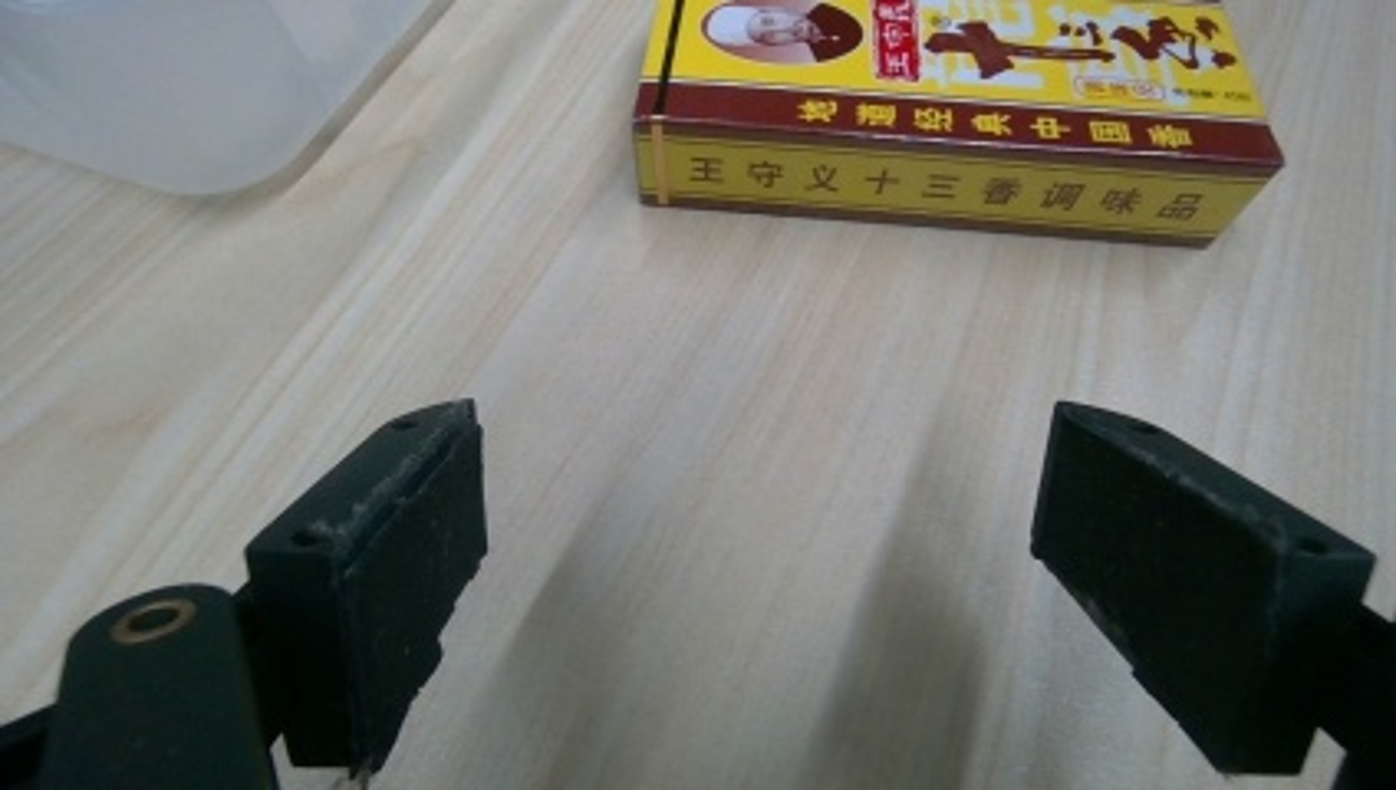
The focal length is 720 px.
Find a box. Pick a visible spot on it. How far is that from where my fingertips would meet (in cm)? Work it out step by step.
Where the fingertips would meet: pixel (759, 442), depth: about 11.4 cm
Box: pixel (1035, 116), depth: about 13.3 cm
Ahead = object depth - fingertip depth = 13.3 - 11.4 = 1.9 cm
Right of the fingertips: about 5.4 cm
Down from the fingertips: about -6.0 cm
Straight-line distance = sqrt(ahead^2 + right^2 + down^2) = sqrt(1.9^2 + 5.4^2 + (-6.0)^2) = 8.3 cm
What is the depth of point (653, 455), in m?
0.129
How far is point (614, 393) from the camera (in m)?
0.135
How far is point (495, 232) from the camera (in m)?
0.154
